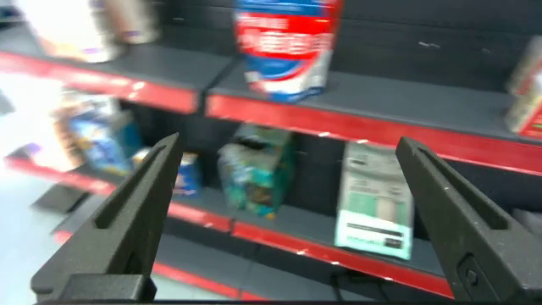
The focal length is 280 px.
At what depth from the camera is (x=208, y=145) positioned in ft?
3.007

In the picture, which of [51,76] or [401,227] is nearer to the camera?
[51,76]

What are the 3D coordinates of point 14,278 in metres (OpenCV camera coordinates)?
(-0.971, 0.453, 1.052)

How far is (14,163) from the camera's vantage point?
2.920 feet

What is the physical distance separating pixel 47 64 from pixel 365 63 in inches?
25.64

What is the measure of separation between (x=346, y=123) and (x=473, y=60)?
367 mm

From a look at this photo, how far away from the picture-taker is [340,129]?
44.8 centimetres

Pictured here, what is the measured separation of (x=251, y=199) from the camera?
716 mm

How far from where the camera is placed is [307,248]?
704 mm

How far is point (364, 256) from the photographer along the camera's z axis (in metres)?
0.673

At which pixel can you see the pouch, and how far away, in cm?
[284,47], 41.2 cm

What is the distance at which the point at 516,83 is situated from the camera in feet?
1.548

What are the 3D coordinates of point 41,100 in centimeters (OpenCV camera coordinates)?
(-63.3, -16.0, 75.8)

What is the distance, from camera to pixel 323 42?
1.342 feet

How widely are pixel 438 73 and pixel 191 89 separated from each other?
47.1 centimetres

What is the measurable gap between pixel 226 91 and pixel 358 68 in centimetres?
27.2

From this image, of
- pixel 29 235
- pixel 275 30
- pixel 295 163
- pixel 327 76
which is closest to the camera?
pixel 275 30

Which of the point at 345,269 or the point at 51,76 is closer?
the point at 51,76
